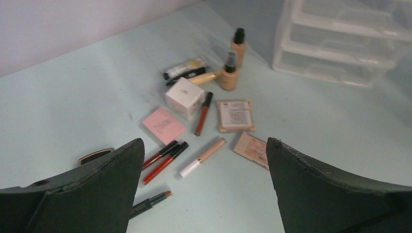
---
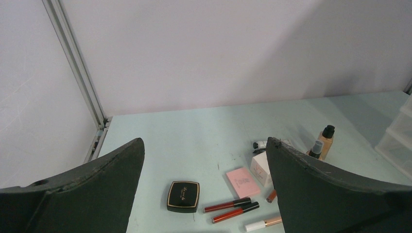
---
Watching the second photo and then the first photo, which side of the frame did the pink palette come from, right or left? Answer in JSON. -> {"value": "right"}
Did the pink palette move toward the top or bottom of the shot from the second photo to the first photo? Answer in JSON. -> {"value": "top"}
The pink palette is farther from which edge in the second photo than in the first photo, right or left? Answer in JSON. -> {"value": "left"}
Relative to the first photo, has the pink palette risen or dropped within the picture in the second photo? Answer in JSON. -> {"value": "dropped"}
